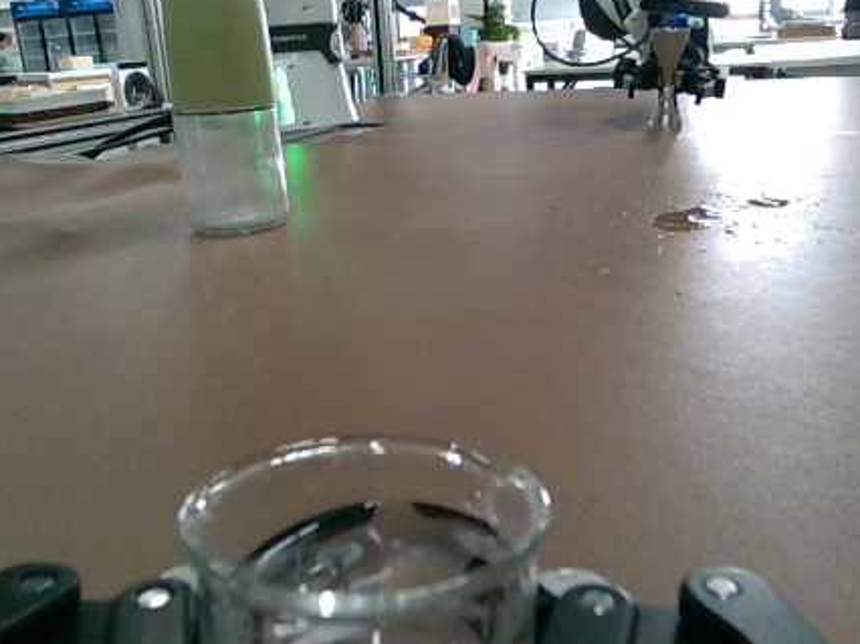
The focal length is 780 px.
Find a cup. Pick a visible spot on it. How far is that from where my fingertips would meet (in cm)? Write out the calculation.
Where the fingertips would meet: pixel (401, 532), depth ≈ 16.4 cm
Cup: pixel (364, 566), depth ≈ 15.0 cm
Ahead = object depth − fingertip depth = 15.0 − 16.4 = -1.4 cm
Right of the fingertips ≈ -0.6 cm
Down from the fingertips ≈ 0.1 cm
Distance = √(ahead² + right² + down²) = √((-1.4)² + (-0.6)² + 0.1²) = 1.5 cm
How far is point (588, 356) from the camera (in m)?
0.30
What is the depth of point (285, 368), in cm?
30.9
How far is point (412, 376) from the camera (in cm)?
29.5
